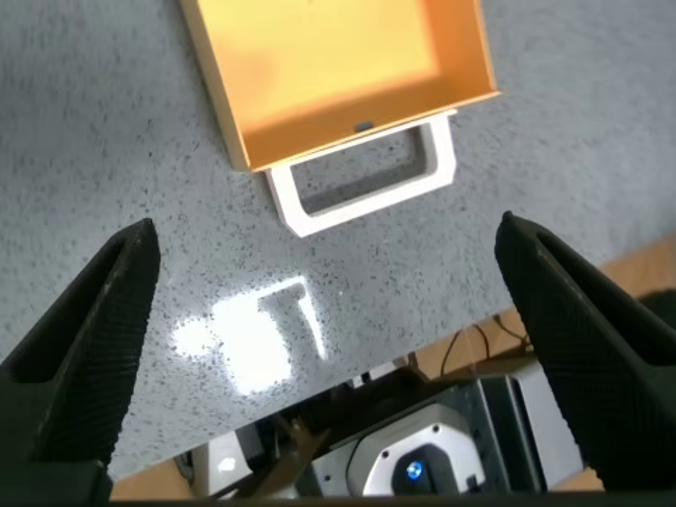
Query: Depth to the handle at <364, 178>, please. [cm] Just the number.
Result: 37.9
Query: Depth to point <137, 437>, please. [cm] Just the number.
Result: 33.2
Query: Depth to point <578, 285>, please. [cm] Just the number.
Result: 9.5
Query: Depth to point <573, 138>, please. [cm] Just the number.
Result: 45.9
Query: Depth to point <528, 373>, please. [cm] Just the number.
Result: 50.9
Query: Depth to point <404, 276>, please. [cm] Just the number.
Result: 40.5
